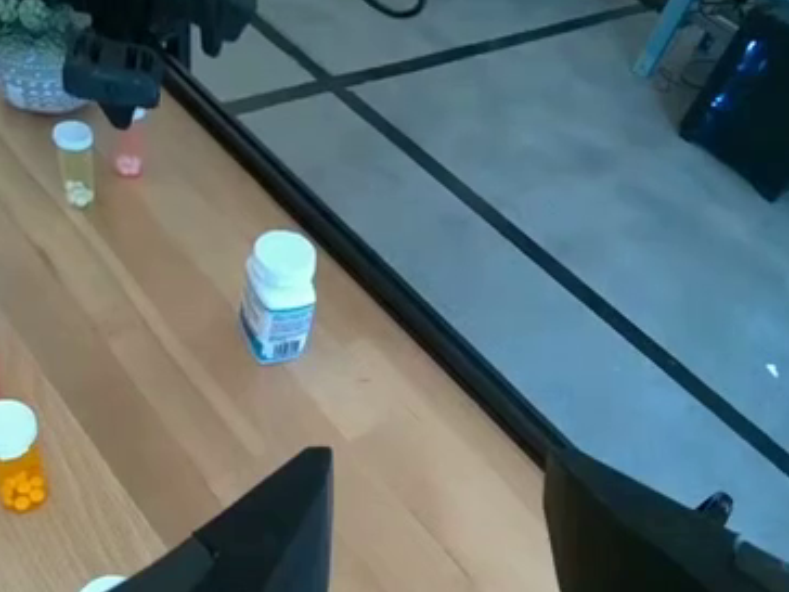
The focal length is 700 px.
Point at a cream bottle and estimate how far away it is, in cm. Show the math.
Location: (74, 165)
Opposite edges: (73, 120), (73, 207)
Apparent size = 207 − 120 = 87 px
True size ≈ 6.7 cm
Distance from the camera = focal length × true size ÷ apparent size = 700 × 6.7 ÷ 87 = 53.9 cm
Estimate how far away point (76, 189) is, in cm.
53.6
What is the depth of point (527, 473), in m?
0.482
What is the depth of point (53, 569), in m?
0.328
